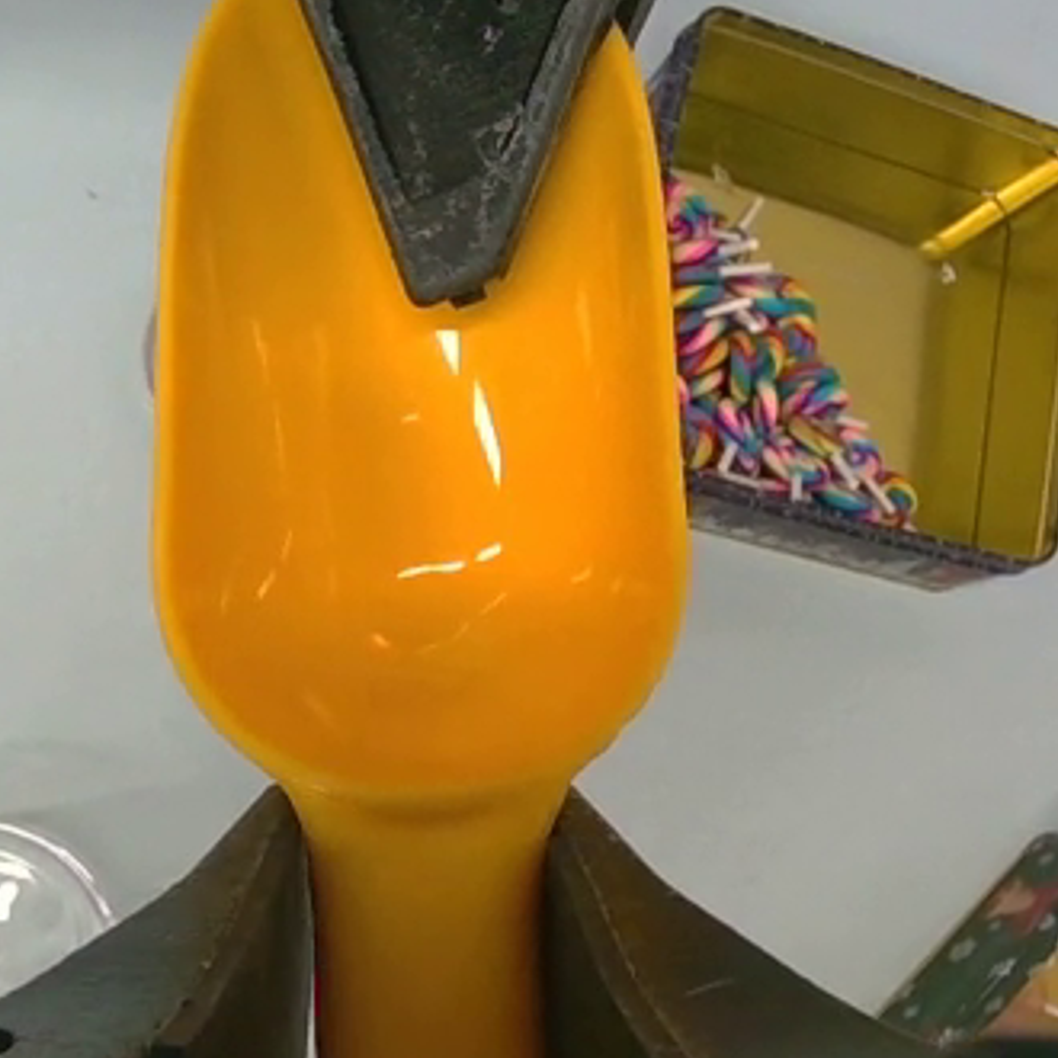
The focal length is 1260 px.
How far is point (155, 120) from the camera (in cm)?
43.9
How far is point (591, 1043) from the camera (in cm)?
8.9
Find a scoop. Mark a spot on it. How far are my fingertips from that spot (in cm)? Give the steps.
Where the fingertips would meet: pixel (421, 807), depth ≈ 14.9 cm
Scoop: pixel (421, 514), depth ≈ 15.3 cm
Forward = object depth - fingertip depth = 15.3 - 14.9 = 0.4 cm
Right of the fingertips ≈ 0.0 cm
Down from the fingertips ≈ -3.5 cm
Total distance = sqrt(forward^2 + right^2 + down^2) = sqrt(0.4^2 + 0.0^2 + (-3.5)^2) = 3.5 cm
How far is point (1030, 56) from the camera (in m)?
0.536
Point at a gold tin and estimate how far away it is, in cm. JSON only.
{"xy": [934, 209], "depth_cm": 50.7}
